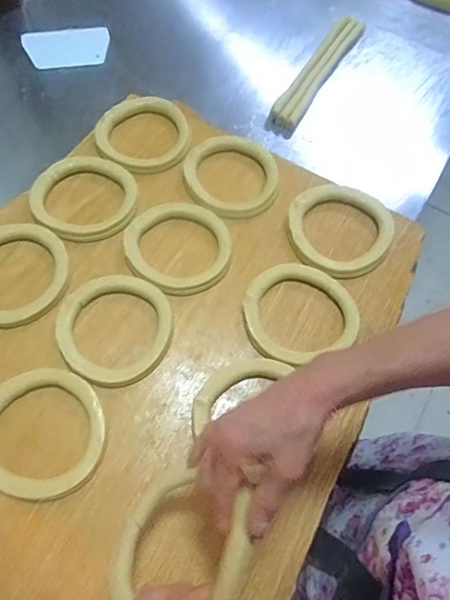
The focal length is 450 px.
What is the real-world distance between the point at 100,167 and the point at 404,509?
1.939 ft

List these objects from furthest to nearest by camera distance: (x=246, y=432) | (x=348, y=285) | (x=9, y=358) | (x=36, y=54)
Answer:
(x=36, y=54), (x=348, y=285), (x=9, y=358), (x=246, y=432)

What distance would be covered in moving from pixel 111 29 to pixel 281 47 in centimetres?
33.8

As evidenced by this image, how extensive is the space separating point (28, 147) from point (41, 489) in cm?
53.3

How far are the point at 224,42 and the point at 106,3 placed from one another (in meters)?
0.268

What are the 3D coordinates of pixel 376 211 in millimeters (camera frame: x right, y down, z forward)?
(222, -129, 658)

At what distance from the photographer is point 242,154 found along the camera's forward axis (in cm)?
70.2

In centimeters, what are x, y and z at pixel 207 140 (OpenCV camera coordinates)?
(-2.7, -24.9, 69.9)

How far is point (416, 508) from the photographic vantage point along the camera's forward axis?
39.2 centimetres

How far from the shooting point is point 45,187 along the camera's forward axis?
64.5 centimetres

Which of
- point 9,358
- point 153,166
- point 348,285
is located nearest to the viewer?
point 9,358

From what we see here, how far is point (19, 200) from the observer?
628 mm

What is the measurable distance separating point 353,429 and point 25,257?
46.7 cm

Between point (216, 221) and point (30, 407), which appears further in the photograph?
point (216, 221)

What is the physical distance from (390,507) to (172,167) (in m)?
0.534

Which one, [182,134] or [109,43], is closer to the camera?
[182,134]

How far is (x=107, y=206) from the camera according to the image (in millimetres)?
657

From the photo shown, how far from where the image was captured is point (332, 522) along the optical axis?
53.4 centimetres

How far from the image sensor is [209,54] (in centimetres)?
85.8

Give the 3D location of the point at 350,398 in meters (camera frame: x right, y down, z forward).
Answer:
(0.094, 0.074, 0.337)

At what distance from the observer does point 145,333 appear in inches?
22.14

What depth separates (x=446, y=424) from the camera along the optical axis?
1.422 meters

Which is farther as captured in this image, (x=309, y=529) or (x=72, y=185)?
(x=72, y=185)
